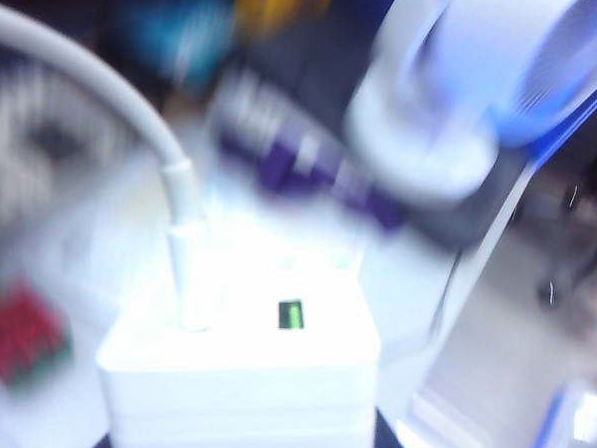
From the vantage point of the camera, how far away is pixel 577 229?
192.8 centimetres

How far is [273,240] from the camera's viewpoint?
0.519 metres

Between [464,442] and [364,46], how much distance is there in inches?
43.01

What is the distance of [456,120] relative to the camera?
56.8 centimetres

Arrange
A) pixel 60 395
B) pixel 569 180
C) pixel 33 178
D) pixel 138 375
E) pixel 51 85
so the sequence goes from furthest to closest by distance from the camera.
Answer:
pixel 569 180 > pixel 51 85 > pixel 33 178 > pixel 60 395 > pixel 138 375

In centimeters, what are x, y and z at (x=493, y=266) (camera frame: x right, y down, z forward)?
(71.5, 15.4, 167.0)

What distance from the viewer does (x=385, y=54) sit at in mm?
493

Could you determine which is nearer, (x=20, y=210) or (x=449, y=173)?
(x=20, y=210)

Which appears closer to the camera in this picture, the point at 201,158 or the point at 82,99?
the point at 82,99

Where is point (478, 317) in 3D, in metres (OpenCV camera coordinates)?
(0.598, 0.310, 1.515)

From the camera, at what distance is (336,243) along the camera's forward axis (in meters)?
0.550

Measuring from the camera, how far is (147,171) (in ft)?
1.744

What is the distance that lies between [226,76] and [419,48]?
0.268 meters

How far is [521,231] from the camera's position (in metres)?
1.827

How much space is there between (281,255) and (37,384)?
25.5 centimetres

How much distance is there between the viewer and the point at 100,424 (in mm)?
375

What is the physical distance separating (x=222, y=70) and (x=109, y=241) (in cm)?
30.5
